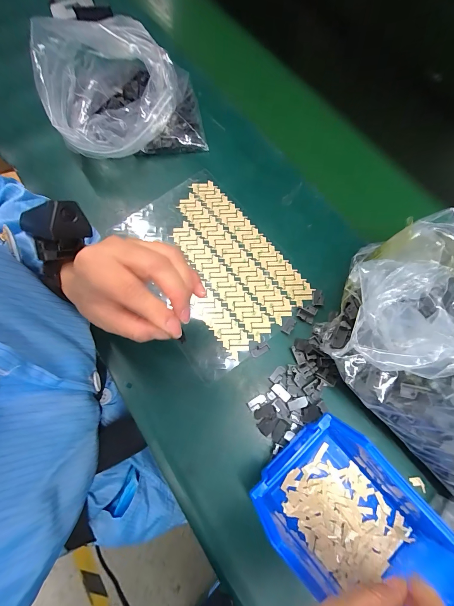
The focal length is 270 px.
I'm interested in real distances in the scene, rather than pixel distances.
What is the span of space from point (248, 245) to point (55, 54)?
14.72 inches

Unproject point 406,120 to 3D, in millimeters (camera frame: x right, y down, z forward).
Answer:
(510, -519, 754)

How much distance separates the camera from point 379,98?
744 mm

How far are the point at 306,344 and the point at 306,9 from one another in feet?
2.75

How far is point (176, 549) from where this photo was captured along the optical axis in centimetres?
88.8

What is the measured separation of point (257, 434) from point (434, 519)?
15.2 cm

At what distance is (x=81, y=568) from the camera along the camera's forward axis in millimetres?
843

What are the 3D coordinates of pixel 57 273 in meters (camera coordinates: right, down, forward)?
(-0.145, -0.025, 0.228)

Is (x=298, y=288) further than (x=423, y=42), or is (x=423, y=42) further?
(x=423, y=42)

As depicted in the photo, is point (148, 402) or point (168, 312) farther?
point (148, 402)

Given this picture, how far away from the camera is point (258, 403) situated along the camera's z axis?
28.7 centimetres

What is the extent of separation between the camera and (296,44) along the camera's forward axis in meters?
0.76

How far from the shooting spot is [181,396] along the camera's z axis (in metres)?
0.30

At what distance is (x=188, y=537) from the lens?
906 millimetres

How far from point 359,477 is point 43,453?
28.4cm

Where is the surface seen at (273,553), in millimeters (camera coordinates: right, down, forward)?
(45, 244, 258)

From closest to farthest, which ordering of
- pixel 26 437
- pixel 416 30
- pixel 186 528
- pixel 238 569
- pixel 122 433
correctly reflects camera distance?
pixel 26 437, pixel 238 569, pixel 122 433, pixel 416 30, pixel 186 528

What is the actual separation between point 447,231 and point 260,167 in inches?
9.97

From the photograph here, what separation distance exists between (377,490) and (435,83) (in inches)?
32.79

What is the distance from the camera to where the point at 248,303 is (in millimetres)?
328

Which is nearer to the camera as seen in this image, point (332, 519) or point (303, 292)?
point (332, 519)

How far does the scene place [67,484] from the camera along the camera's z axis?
0.702ft

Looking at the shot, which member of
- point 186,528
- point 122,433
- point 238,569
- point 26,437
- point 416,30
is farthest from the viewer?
point 186,528
